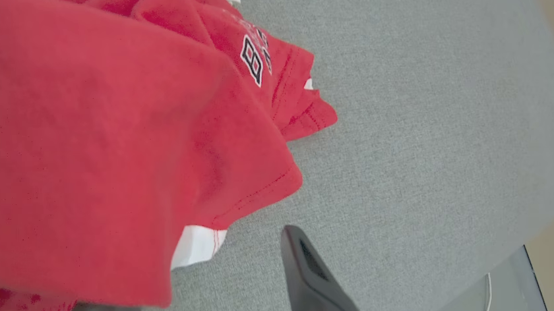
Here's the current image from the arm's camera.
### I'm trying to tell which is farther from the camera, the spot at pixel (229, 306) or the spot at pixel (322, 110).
That would be the spot at pixel (322, 110).

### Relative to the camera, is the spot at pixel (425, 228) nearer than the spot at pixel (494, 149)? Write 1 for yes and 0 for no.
1

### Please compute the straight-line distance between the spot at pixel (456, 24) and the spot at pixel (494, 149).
About 139 mm.

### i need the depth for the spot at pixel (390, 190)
The camera is 269 mm from the spot at pixel (390, 190).

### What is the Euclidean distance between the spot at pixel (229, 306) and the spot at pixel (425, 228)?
Around 179 mm.

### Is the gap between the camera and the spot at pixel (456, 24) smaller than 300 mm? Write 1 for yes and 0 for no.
0

